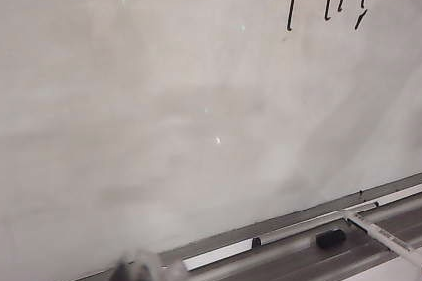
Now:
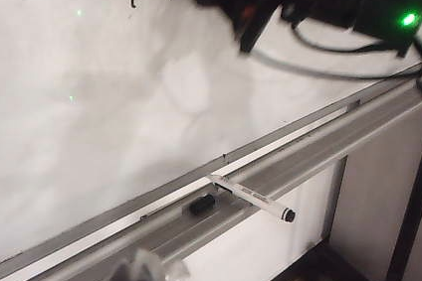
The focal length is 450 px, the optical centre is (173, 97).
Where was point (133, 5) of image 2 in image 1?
[289, 28]
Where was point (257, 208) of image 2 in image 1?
[395, 254]
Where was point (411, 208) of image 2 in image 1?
out of view
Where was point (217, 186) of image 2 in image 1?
[350, 223]
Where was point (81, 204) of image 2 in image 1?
[211, 218]
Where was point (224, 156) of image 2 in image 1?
[361, 192]
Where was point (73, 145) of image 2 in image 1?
[212, 160]
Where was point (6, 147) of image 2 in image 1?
[154, 154]
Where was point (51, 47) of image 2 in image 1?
[206, 63]
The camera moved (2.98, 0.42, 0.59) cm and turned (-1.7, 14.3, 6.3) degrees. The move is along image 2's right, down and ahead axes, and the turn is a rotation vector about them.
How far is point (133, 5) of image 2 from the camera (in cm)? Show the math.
Match in image 1: (289, 28)
Lens distortion: small
With the camera's turn undone = (289, 28) rotated by (1.7, -14.3, -6.3) degrees = (166, 11)
Disparity in x = 166 - 133 = 33 px
Pixels from centre = 166 - 173 = -7 px
Depth = (focal length · move right - pixels from centre · move ahead) / disparity = (450 · 2.98 - (-7) · 0.59) / 33 = (1341 - (-4.13)) / 33 = 1345.13 / 33 = 40.8 cm
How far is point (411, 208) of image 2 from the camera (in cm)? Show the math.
Match in image 1: out of view, so can't triangulate
Depth ≈ 149.2 cm
